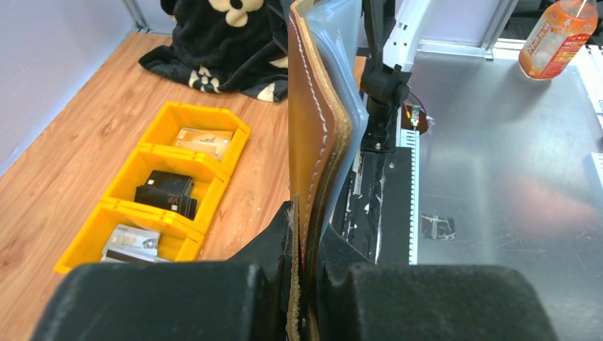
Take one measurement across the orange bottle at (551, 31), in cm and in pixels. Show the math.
Real size: about 10.6 cm
Edge pixels: (537, 20), (577, 52)
Apparent size = sqrt((577 - 537)^2 + (52 - 20)^2) = 51 px
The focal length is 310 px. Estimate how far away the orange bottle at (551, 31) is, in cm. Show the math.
Distance from the camera = focal length * real size / apparent size = 310 * 10.6 / 51 = 64.4 cm
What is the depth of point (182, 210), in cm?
54.6
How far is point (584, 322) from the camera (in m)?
0.451
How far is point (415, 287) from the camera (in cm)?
3.3
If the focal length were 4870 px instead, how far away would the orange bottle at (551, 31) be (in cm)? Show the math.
Distance from the camera = focal length * real size / apparent size = 4870 * 10.6 / 51 = 1012.2 cm
